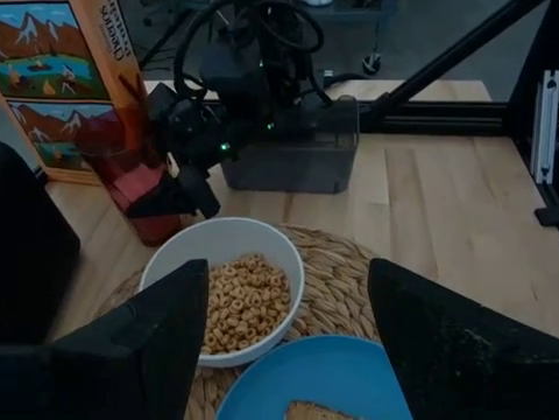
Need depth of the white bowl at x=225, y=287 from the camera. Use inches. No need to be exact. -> around 14 inches
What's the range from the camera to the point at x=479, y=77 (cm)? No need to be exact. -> around 240 centimeters
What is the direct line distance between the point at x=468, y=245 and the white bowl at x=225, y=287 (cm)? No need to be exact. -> around 30 centimeters
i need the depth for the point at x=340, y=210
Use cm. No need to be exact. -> around 52 centimeters
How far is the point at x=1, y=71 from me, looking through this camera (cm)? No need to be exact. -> around 46 centimeters
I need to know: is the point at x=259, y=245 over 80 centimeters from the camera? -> no
